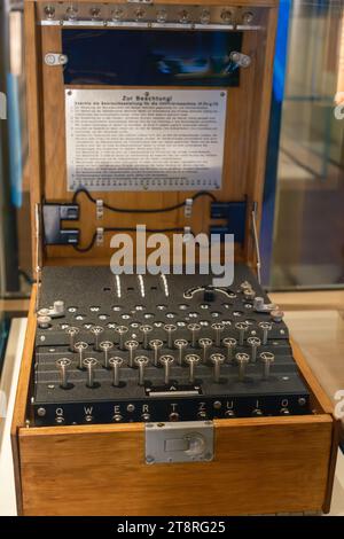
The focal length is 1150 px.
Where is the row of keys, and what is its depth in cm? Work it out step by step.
Position in the image: (166, 366)
Endpoints: (61, 370), (272, 361)
Size in the image = sqrt((272 - 61)^2 + (370 - 361)^2) = 211 px
Physical size: about 19.4 cm
Depth = focal length * physical size / size in the image = 1150 * 19.4 / 211 = 105.7 cm
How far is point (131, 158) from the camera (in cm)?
129.8
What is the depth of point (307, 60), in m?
1.687
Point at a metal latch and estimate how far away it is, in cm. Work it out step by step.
Position in the image: (179, 442)
Endpoints: (146, 444), (212, 439)
Size in the image = sqrt((212 - 146)^2 + (444 - 439)^2) = 66 px
Physical size: about 5.8 cm
Depth = focal length * physical size / size in the image = 1150 * 5.8 / 66 = 101.1 cm
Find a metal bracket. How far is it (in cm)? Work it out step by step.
Position in the image: (256, 241)
Endpoints: (253, 202), (259, 283)
Size in the image = sqrt((259 - 253)^2 + (283 - 202)^2) = 81 px
Physical size: about 9.3 cm
Depth = focal length * physical size / size in the image = 1150 * 9.3 / 81 = 132.0 cm
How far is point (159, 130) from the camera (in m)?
1.287
